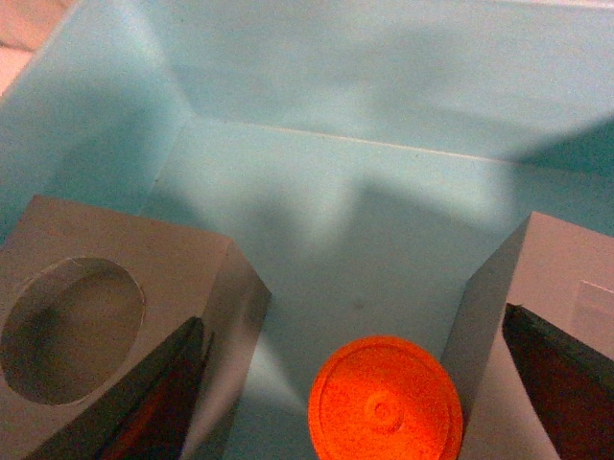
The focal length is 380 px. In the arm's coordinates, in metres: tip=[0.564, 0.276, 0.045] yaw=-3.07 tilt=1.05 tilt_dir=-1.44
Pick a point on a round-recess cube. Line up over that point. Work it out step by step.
Round-recess cube: pixel (87, 317)
Where the gripper would land: (339, 342)
Error right in the image ≈ -0.091 m
Error up in the image ≈ 0.011 m
Image right, in the arm's axes = (cos(yaw), sin(yaw)) = (cos(-3.07), sin(-3.07)) = (-0.997, -0.072)
Image up, in the arm's axes = (-sin(yaw), cos(yaw)) = (0.072, -0.997)
Move = error right × image right + error up × image up = -0.091 × (-0.997, -0.072) + 0.011 × (0.072, -0.997) = (0.092, -0.004) m
New position = tip + move = (0.564, 0.276) + (0.092, -0.004) = (0.656, 0.272) m
Distance to move = √(0.092² + (-0.004)²) = 0.092 m
Lined up before the move (within 0.02 m)? 0.092 ≥ 0.02, so no
